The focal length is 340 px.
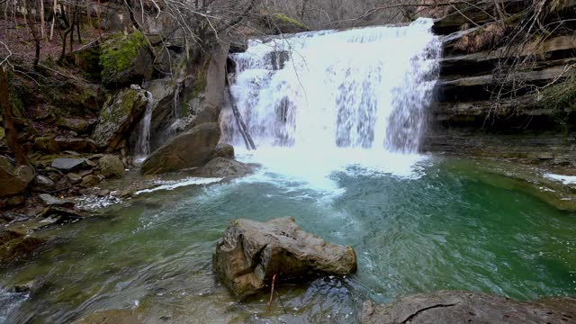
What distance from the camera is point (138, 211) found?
19.5 ft

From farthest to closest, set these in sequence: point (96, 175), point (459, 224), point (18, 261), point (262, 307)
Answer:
point (96, 175) → point (459, 224) → point (18, 261) → point (262, 307)

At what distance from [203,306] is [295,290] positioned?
0.89 metres

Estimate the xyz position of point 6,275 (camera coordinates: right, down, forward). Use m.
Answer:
(-3.26, 1.32, 3.96)

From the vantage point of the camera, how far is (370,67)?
1088cm

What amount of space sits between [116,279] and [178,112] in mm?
6820

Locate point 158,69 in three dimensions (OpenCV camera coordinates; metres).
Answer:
(-3.98, -2.85, 10.54)

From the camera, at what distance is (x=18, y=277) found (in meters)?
3.92

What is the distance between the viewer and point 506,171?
297 inches

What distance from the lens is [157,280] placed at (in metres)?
3.75

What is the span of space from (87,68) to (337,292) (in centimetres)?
985

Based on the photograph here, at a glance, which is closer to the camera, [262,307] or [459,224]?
[262,307]

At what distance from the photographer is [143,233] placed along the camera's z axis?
5094mm

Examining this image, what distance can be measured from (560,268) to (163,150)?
7.41 metres

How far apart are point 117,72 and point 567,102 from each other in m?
11.3

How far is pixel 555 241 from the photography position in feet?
14.8

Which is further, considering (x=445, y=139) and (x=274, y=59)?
(x=274, y=59)

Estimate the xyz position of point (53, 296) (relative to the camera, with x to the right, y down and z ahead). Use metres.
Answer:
(-2.43, 1.39, 3.54)

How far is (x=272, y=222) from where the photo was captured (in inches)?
166

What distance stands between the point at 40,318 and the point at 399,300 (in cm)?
330

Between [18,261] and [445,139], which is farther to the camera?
[445,139]

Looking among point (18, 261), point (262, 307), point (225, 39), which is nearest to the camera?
point (262, 307)

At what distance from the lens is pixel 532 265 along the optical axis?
3988mm
